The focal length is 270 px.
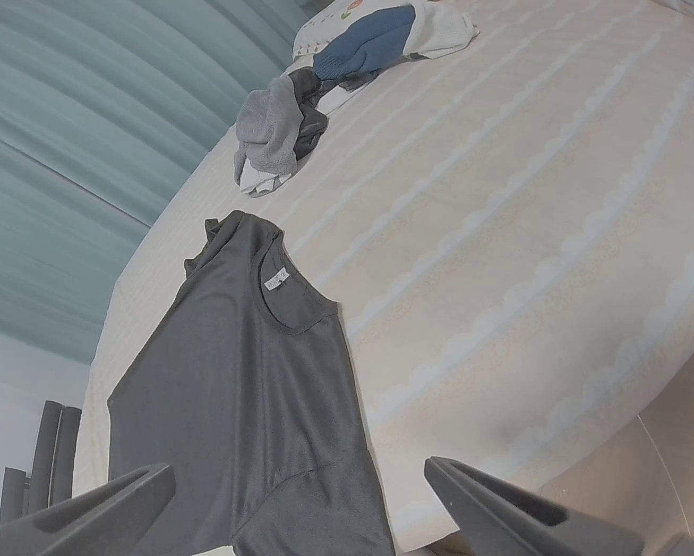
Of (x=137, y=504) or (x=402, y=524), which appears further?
(x=402, y=524)

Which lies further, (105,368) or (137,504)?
(105,368)

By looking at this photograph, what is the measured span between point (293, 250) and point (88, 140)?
5.398ft

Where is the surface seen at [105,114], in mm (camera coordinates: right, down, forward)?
(-1196, -945, 1024)

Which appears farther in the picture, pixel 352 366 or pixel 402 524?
pixel 352 366

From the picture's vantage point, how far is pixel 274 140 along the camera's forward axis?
424 millimetres

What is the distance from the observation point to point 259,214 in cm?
46.3

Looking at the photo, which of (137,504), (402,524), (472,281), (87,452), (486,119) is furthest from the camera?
(87,452)

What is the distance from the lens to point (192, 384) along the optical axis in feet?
1.088

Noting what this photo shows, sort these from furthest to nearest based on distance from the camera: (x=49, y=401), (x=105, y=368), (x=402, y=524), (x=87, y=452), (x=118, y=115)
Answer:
(x=49, y=401) > (x=118, y=115) > (x=105, y=368) > (x=87, y=452) > (x=402, y=524)

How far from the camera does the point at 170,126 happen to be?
1238mm

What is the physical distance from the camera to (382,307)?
0.241 m

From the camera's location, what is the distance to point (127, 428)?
0.383m

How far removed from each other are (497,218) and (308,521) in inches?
11.27

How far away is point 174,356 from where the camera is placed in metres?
0.396

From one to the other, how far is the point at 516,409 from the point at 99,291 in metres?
2.344

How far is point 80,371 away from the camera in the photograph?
1733mm

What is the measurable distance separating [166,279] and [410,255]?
0.643 m

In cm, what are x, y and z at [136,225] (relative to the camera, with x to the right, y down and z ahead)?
(-128.1, -38.5, 141.3)

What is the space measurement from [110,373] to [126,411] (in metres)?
0.330

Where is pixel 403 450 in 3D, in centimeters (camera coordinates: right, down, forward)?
(4.3, 11.6, 16.8)

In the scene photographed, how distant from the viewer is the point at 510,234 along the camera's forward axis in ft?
0.693

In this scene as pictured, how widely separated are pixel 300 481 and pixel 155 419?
1.094 ft
